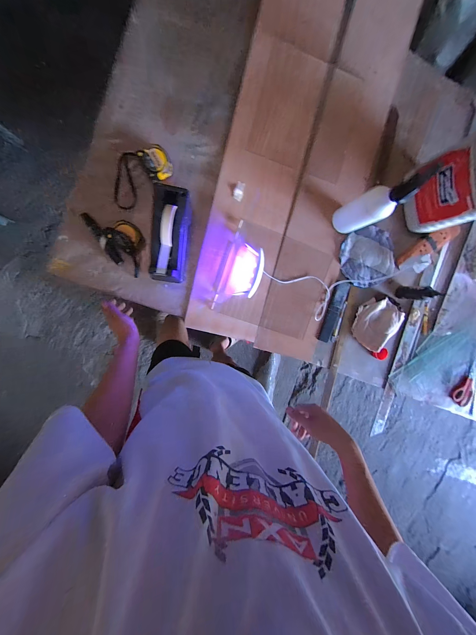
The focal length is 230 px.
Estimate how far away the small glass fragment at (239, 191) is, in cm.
59.2
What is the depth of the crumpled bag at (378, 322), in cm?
67.7
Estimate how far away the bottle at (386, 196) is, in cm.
52.5
